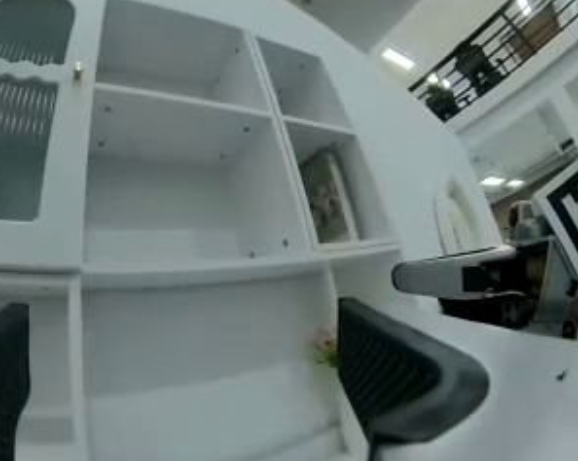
Prompt: distance camera pixel <160, 187>
Response: Around 26.0 in

Prompt: depth of pixel <431, 146>
Response: Around 73.3 in

Prompt: Looking from the camera, how much further away is pixel <460, 96> than pixel <152, 35>?
Response: Around 158.2 in

